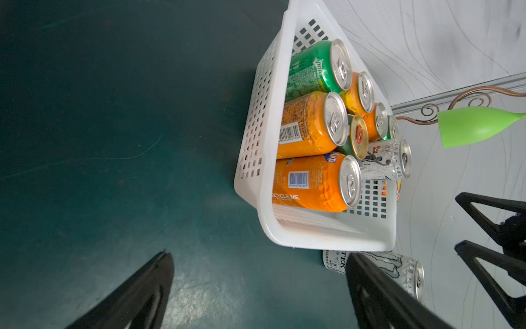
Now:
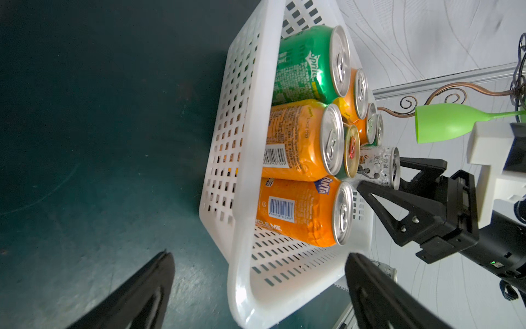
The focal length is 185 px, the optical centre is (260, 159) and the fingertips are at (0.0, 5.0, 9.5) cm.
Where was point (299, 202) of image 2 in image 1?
[312, 171]
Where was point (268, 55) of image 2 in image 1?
[283, 58]
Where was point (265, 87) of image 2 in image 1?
[281, 81]
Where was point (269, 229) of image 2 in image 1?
[289, 200]
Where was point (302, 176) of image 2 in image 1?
[313, 147]
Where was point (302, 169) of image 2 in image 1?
[312, 139]
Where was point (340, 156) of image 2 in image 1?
[345, 134]
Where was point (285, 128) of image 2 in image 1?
[298, 110]
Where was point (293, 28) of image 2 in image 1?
[306, 46]
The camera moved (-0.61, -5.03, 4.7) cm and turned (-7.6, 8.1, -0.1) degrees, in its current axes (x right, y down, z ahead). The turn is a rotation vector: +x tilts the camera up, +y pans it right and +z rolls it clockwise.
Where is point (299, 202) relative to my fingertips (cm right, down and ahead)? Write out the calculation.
In image 1: (312, 171)
Lens distortion: small
Corrected for the turn = (312, 171) rotated by (7.6, -8.1, 0.1) degrees = (285, 146)
Shift in y = 146 - 202 = -56 px
Pixels from centre = 146 - 159 = -13 px
Depth = (focal length * move down - pixels from centre * move ahead) / shift = (185 * (-5.03) - (-13) * 4.7) / (-56) = (-930.55 - (-61.1)) / (-56) = -869.45 / (-56) = 15.5 cm
Right of the camera ~ 3.3 cm
Down from the camera ~ 3.4 cm
Offset = (right, down, depth) - fingertips = (3.3, 3.4, 15.5) - (0.0, 5.0, 9.5) = (3.3, -1.6, 6.0) cm
Between the fingers? no
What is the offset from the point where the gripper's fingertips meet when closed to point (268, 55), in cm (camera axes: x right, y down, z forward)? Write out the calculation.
In image 1: (283, 58)
Lens distortion: small, but non-square pixels can throw off triangulation
Depth by eye ~ 11.0 cm
Right of the camera ~ 0.5 cm
Down from the camera ~ -5.8 cm
Offset = (right, down, depth) - fingertips = (0.5, -5.8, 11.0) - (0.0, 5.0, 9.5) = (0.5, -10.8, 1.5) cm
Between the fingers? no
